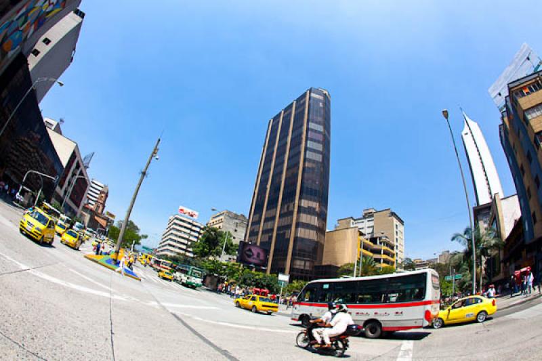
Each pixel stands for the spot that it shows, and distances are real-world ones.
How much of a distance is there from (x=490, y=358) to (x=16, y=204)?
5664cm

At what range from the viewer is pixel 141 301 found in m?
9.34

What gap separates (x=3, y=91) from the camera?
37031 mm

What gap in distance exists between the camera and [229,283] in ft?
162

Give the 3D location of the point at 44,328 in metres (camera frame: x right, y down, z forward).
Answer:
(-3.23, 2.11, 3.71)

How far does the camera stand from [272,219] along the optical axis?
245 ft

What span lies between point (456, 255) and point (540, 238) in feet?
59.9

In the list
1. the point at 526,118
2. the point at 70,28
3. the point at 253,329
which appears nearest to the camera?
the point at 253,329

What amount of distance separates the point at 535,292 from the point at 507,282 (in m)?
23.5

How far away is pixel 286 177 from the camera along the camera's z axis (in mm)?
76500

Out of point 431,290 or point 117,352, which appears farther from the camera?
point 431,290

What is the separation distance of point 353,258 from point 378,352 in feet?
212

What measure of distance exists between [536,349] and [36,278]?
12737mm

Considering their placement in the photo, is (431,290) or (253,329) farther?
(431,290)

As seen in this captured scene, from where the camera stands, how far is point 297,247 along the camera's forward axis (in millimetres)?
63500

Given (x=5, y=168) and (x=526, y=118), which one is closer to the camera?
(x=526, y=118)

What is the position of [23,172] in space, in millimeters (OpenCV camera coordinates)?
(-45670, -1499, 48062)

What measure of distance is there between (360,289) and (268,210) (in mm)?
65359

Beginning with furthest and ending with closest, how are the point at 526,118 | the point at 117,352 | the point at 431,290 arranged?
1. the point at 526,118
2. the point at 431,290
3. the point at 117,352

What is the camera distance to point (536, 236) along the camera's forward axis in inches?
1180

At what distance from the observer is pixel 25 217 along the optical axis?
55.5 feet

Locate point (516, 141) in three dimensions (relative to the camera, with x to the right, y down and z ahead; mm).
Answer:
(36371, -5819, 38594)

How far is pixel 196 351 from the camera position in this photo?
187 inches
